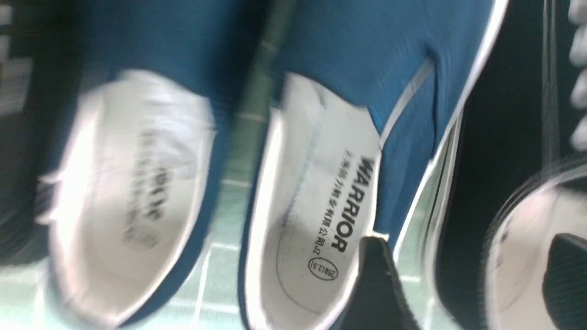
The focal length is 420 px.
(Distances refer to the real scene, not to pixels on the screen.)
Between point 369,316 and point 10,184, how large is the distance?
0.612 feet

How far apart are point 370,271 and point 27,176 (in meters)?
0.179

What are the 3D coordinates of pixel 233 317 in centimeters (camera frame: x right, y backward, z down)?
(-4.8, -28.8, 10.1)

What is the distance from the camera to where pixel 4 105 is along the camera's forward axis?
17.8cm

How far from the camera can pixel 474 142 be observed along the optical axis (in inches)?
8.80

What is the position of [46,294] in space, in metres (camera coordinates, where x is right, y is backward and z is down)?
(-0.177, -0.288, 0.084)

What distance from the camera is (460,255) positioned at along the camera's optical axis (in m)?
0.234

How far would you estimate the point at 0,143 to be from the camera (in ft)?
0.593

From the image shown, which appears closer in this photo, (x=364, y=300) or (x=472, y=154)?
(x=364, y=300)

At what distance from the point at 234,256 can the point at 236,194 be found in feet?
0.148

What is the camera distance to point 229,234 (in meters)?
0.278

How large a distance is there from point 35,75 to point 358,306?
0.181 m

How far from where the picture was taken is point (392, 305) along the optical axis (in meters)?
0.081

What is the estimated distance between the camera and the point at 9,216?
0.198m

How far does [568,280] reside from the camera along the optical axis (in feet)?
0.321

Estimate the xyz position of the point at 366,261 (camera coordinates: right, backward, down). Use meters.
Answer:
(0.015, -0.097, 0.021)

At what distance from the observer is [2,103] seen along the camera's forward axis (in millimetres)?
177

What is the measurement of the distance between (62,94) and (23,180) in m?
0.044

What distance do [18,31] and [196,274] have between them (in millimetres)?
175
